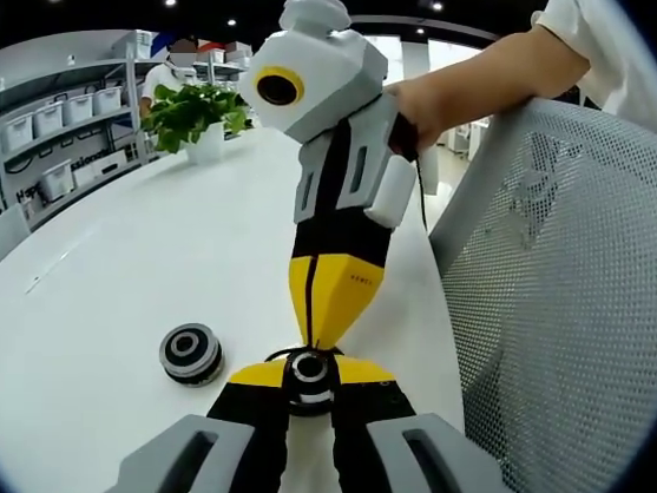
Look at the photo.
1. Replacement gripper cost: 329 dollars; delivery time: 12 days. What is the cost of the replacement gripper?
The replacement gripper costs 329 dollars.
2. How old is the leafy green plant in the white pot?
The photo can't show the plant's age, so I can't tell.
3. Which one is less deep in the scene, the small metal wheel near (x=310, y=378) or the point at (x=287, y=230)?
The small metal wheel near (x=310, y=378).
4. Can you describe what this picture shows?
A gripper with yellow-tipped fingers and a second hand-held gripper meet at a small round part on a white table, with a similar part nearby, a mesh chair on the right, and a potted plant and shelves of bins in the background.
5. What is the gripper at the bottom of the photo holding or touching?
It is gripping a small round black and silver part between its yellow-tipped fingers.
